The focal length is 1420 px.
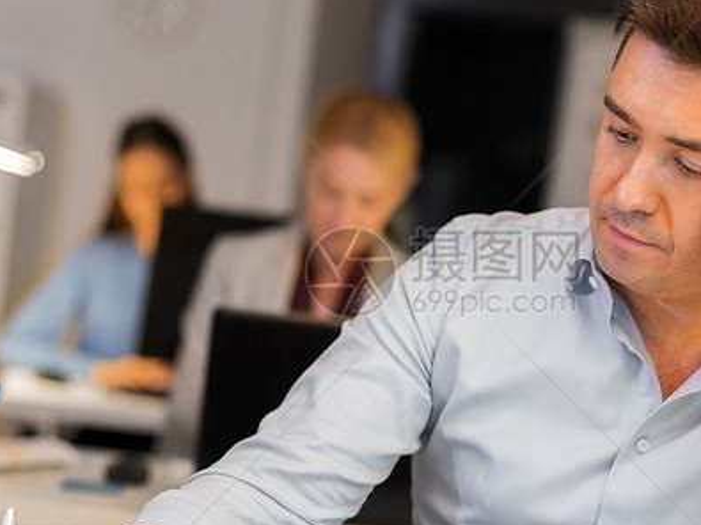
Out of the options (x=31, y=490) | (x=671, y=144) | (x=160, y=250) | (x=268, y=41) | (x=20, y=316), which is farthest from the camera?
(x=268, y=41)

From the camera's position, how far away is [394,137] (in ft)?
7.36

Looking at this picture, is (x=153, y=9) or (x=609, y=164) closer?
(x=609, y=164)

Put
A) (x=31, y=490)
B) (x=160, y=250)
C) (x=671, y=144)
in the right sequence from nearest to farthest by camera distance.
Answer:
(x=671, y=144), (x=31, y=490), (x=160, y=250)

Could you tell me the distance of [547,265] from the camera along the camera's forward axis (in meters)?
1.34

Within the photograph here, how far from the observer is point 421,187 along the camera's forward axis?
2709mm

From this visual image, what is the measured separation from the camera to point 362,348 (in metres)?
1.28

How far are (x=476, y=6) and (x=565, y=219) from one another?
3672 millimetres

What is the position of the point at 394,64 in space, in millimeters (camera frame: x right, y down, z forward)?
(158, -700, 5018)

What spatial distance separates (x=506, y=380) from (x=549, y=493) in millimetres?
109

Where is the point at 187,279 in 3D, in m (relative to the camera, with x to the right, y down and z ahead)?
(-0.36, 0.04, 3.12)

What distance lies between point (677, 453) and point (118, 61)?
13.7 feet

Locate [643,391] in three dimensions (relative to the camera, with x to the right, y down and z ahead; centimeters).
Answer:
(27, 12, 127)

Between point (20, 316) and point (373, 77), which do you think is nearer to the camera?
point (20, 316)

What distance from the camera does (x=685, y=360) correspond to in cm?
130

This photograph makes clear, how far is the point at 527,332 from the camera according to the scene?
4.28ft

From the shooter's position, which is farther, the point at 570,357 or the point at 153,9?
the point at 153,9

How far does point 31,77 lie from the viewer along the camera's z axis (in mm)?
5206

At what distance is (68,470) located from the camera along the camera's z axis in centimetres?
232

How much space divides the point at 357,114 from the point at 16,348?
2032 millimetres

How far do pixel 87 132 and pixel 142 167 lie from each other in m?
0.97

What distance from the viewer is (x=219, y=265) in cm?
296

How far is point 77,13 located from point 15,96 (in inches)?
18.5
